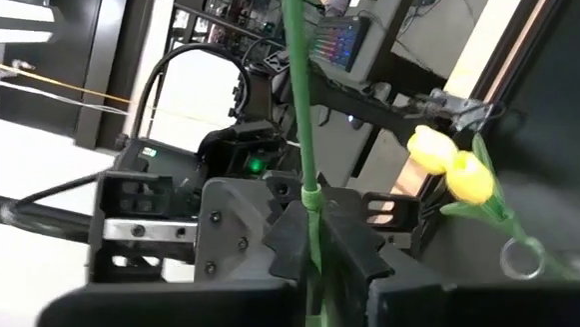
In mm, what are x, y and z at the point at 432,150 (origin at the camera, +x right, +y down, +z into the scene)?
(128, -12, 290)

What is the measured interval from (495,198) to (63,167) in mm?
3831

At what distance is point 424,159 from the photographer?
0.30 m

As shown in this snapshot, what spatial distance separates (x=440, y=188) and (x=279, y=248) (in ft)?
2.21

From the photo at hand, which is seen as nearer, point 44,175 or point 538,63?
point 538,63

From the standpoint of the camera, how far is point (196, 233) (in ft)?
0.52

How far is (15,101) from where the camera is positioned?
3.07 meters

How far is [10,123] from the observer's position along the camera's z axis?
314.0cm

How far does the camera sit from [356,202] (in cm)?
16.5

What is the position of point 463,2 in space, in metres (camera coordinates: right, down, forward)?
(1.092, -1.011, 2.015)

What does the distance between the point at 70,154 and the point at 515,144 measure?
379.5 centimetres

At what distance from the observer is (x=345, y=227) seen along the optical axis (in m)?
0.08

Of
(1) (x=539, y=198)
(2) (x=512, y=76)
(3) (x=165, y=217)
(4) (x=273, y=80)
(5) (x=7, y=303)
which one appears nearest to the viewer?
(3) (x=165, y=217)

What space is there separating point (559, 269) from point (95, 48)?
141.22 inches

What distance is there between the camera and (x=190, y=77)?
9.671 ft

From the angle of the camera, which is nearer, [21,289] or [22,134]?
[21,289]

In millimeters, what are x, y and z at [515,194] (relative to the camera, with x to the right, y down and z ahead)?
(371, 51, 532)

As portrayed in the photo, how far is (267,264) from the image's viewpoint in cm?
6.3

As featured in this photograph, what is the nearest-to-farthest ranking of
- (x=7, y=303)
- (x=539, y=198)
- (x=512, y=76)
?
(x=539, y=198) < (x=512, y=76) < (x=7, y=303)

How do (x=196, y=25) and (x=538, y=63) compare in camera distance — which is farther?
(x=196, y=25)

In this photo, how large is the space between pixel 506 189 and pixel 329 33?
2.537 ft

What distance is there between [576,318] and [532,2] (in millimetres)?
751

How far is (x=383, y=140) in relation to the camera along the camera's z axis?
99.0 centimetres
